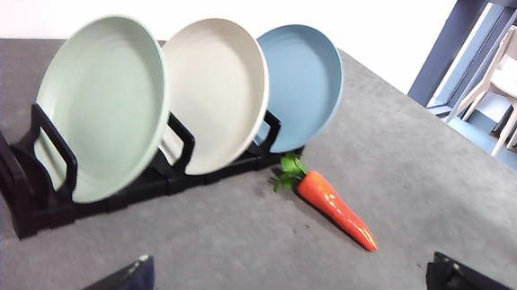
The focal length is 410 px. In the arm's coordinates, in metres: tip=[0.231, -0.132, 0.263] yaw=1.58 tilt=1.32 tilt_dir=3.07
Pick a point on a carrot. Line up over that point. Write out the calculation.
Carrot: at (314, 188)
Where the gripper would land: below the picture
Gap right in the picture ≈ 0.099 m
Gap up in the picture ≈ 0.367 m
Picture right, in the arm's axes = (cos(yaw), sin(yaw)) = (cos(1.58), sin(1.58)) = (-0.009, 1.000)
Picture up, in the arm's axes = (-sin(yaw), cos(yaw)) = (-1.000, -0.009)
Move = gap right * picture right + gap up * picture up = 0.099 * (-0.009, 1.000) + 0.367 * (-1.000, -0.009) = (-0.368, 0.096) m
New position = tip + move = (0.231, -0.132) + (-0.368, 0.096) = (-0.137, -0.036) m
Length of the move = sqrt((-0.368)^2 + 0.096^2) = 0.380 m
Lined up before moving (within 0.02 m)? 0.380 >= 0.02, so no
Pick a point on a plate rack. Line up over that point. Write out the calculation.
Plate rack: at (40, 206)
Where the gripper would land: below the picture
Gap right in the picture ≈ -0.196 m
Gap up in the picture ≈ 0.233 m
Picture right, in the arm's axes = (cos(yaw), sin(yaw)) = (cos(1.58), sin(1.58)) = (-0.009, 1.000)
Picture up, in the arm's axes = (-sin(yaw), cos(yaw)) = (-1.000, -0.009)
Move = gap right * picture right + gap up * picture up = -0.196 * (-0.009, 1.000) + 0.233 * (-1.000, -0.009) = (-0.231, -0.198) m
New position = tip + move = (0.231, -0.132) + (-0.231, -0.198) = (0.000, -0.330) m
Length of the move = sqrt((-0.231)^2 + (-0.198)^2) = 0.304 m
Lined up before moving (within 0.02 m)? 0.304 >= 0.02, so no
